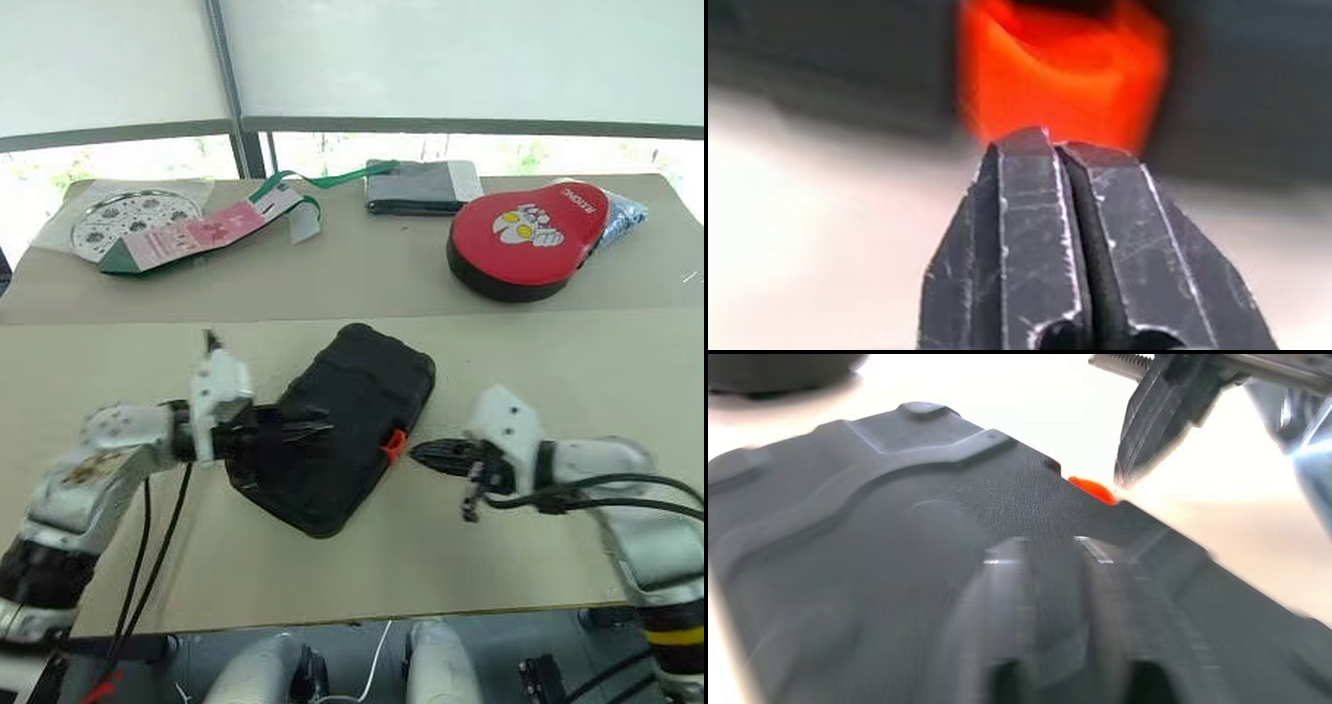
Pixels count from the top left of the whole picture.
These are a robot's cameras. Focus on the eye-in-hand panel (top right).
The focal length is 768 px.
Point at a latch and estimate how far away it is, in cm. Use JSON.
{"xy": [1057, 64], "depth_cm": 11.5}
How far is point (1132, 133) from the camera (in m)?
0.124
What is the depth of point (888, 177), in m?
0.167
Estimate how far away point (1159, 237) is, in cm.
7.3
